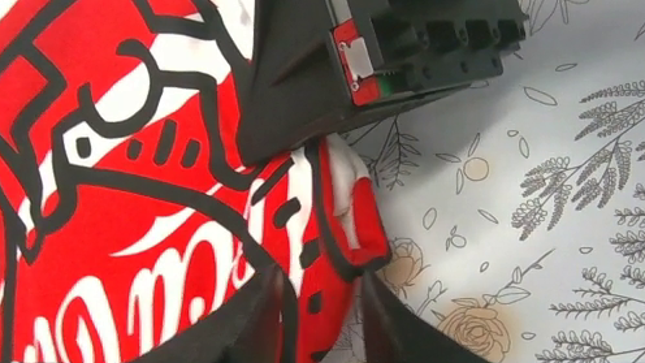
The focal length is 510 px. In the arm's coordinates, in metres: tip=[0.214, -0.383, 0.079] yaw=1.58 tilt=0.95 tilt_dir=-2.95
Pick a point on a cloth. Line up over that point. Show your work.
Cloth: pixel (92, 212)
Where the gripper would land: (331, 278)
Gap right in the picture ≈ -0.109 m
Gap up in the picture ≈ 0.024 m
Picture right, in the arm's axes = (cos(yaw), sin(yaw)) = (cos(1.58), sin(1.58)) = (-0.009, 1.000)
Picture up, in the arm's axes = (-sin(yaw), cos(yaw)) = (-1.000, -0.009)
Move = gap right · picture right + gap up · picture up = -0.109 · (-0.009, 1.000) + 0.024 · (-1.000, -0.009) = (-0.023, -0.109) m
Target = tip + move = (0.214, -0.383) + (-0.023, -0.109) = (0.191, -0.492) m
Distance to move = √((-0.023)² + (-0.109)²) = 0.111 m
Lined up before the move (within 0.02 m)? 0.111 ≥ 0.02, so no
